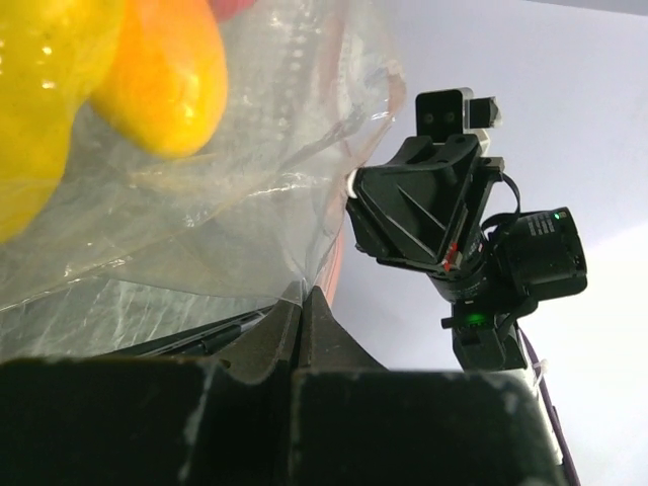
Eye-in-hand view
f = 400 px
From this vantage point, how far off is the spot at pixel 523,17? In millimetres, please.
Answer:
About 786 mm.
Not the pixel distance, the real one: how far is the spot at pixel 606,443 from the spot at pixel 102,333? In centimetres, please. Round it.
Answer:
About 88 cm.
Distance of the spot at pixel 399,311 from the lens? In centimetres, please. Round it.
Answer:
About 79 cm.
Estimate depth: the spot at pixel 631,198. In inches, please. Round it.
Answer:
About 29 in.
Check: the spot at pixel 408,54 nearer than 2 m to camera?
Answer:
Yes.
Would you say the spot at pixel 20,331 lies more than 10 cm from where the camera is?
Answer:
Yes.
